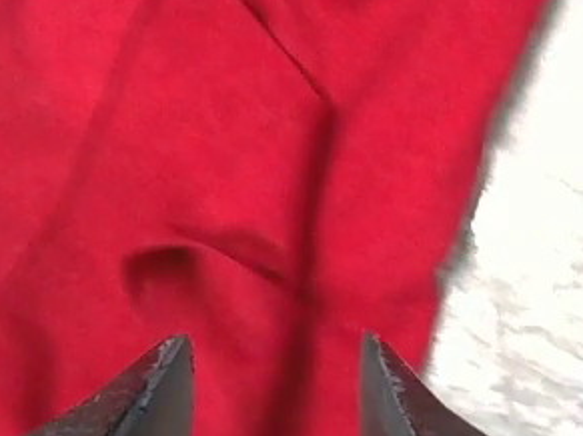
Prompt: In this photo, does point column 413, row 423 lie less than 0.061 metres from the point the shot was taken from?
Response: No.

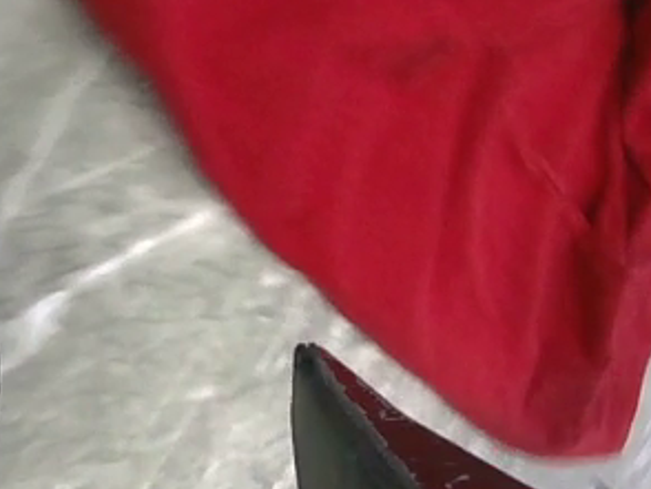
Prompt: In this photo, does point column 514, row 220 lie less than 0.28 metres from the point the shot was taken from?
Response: No.

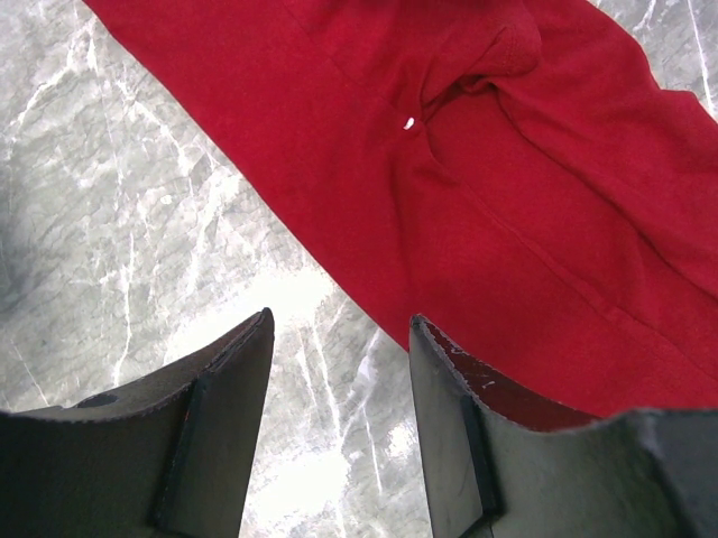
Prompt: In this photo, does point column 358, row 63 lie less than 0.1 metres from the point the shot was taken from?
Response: No.

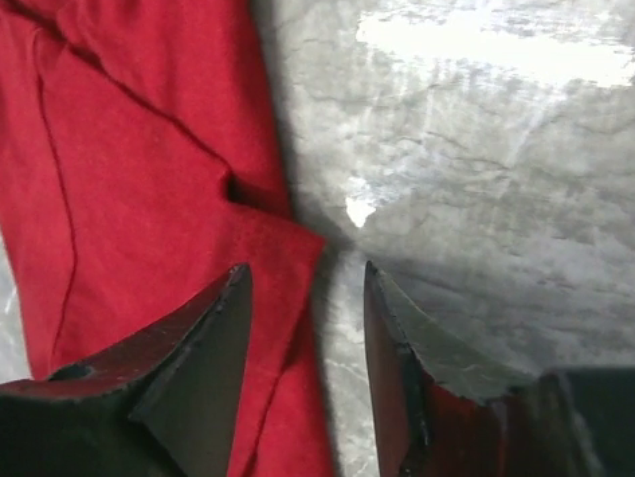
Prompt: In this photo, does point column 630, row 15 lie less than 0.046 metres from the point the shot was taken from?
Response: No.

